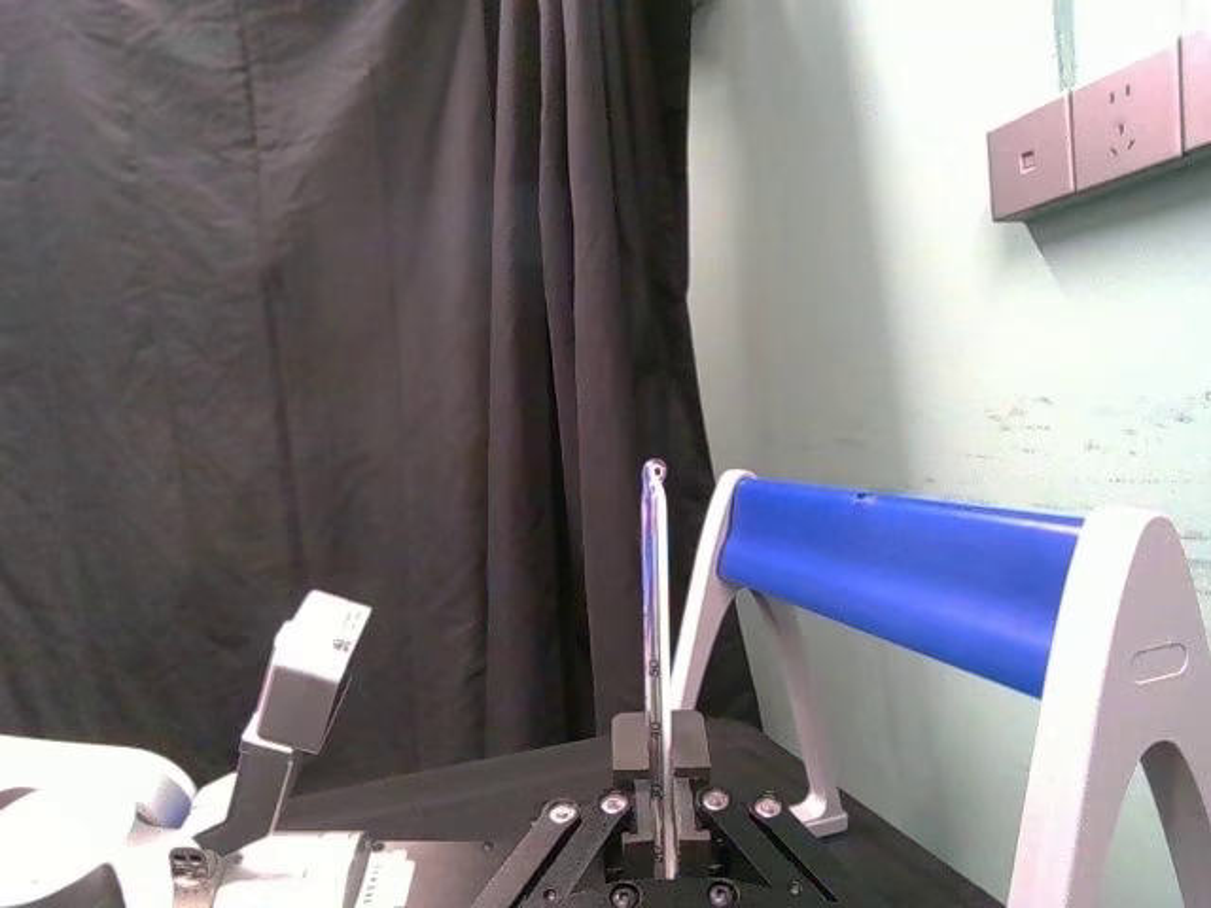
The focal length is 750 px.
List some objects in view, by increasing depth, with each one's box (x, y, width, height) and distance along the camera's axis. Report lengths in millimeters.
1. blue and white rack: [672, 471, 539, 437]; 253 mm
2. pink wall socket: [1073, 45, 110, 146]; 576 mm
3. pink wall socket: [988, 96, 87, 125]; 660 mm
4. black curtain: [0, 0, 711, 785]; 1160 mm

